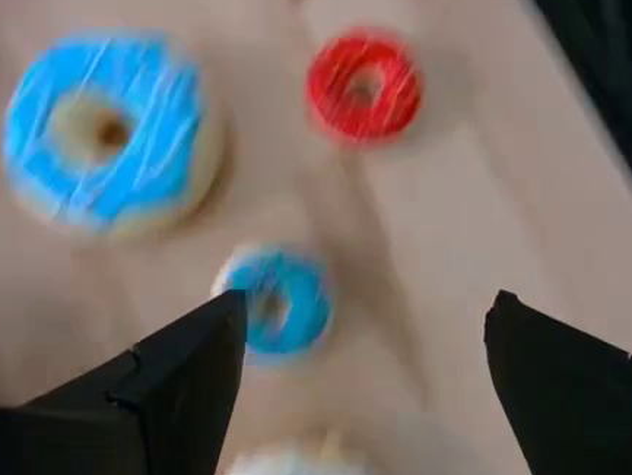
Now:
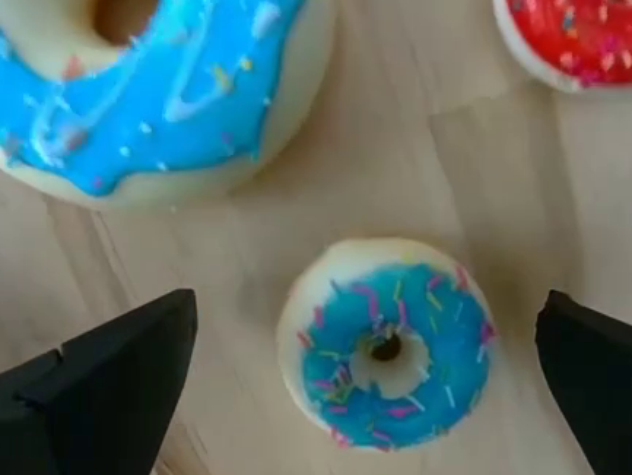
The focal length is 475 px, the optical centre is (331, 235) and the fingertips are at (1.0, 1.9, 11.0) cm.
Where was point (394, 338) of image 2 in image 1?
[272, 296]
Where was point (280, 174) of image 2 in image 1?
[202, 221]
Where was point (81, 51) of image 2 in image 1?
[95, 157]
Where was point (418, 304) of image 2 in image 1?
[281, 274]
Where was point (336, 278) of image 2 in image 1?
[231, 265]
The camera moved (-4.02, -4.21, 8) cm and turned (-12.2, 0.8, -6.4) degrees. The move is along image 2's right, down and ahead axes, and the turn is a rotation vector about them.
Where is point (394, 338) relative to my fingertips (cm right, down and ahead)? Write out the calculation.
Match in image 1: (272, 296)
Lens distortion: small
With the camera's turn undone = (272, 296) rotated by (12.2, -0.8, 6.4) degrees = (265, 187)
Shift in y = 187 - 338 = -151 px
Pixels from centre = 187 - 235 = -48 px
Depth = (focal length * move down - pixels from centre * move ahead) / shift = (475 * (-4.21) - (-48) * 8) / (-151) = (-1999.75 - (-384)) / (-151) = -1615.75 / (-151) = 10.7 cm
Right of the camera = (x - centre x) * depth / focal length = (394 - 331) * 10.7 / 475 = 1.4 cm
Down from the camera = (y - centre y) * depth / focal length = (338 - 235) * 10.7 / 475 = 2.3 cm
Offset = (right, down, depth) - fingertips = (1.4, 2.3, 10.7) - (1.0, 1.9, 11.0) = (0.4, 0.4, -0.3) cm
Is that point where the fingertips would close? yes
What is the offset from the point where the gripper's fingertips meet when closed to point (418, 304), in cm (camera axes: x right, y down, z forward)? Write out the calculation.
Match in image 1: (281, 274)
Lens distortion: small
With the camera's turn undone = (281, 274) rotated by (12.2, -0.8, 6.4) degrees = (276, 166)
Shift in x = 276 - 418 = -142 px
Pixels from centre = 276 - 331 = -55 px
Depth = (focal length * move right - pixels from centre * move ahead) / shift = (475 * (-4.02) - (-55) * 8) / (-142) = (-1909.5 - (-440)) / (-142) = -1469.5 / (-142) = 10.3 cm
Right of the camera = (x - centre x) * depth / focal length = (418 - 331) * 10.3 / 475 = 1.9 cm
Down from the camera = (y - centre y) * depth / focal length = (304 - 235) * 10.3 / 475 = 1.5 cm
Offset = (right, down, depth) - fingertips = (1.9, 1.5, 10.3) - (1.0, 1.9, 11.0) = (0.9, -0.4, -0.7) cm
Is that point where the fingertips would close? yes
